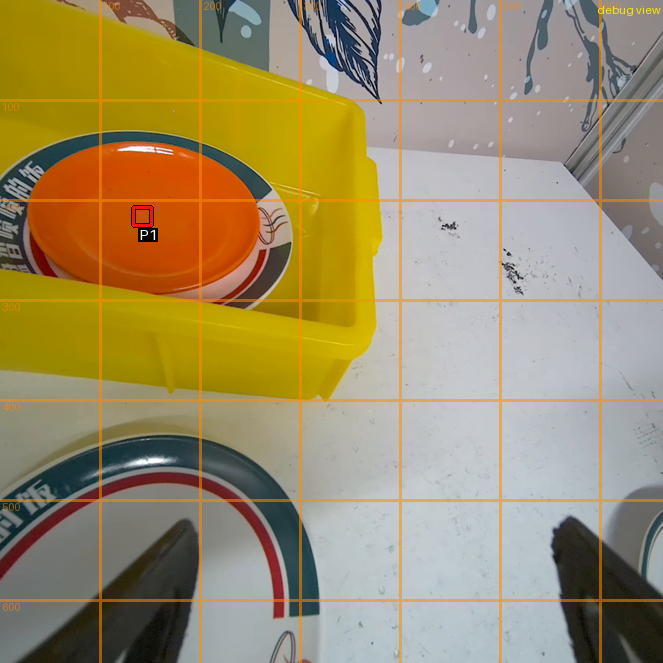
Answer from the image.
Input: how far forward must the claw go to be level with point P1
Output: Point P1 is 22.5 centimetres ahead.
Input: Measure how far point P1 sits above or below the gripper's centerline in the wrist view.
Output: Around 3.0 centimetres up, I think.
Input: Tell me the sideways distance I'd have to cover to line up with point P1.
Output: 17.1 centimetres to the left.
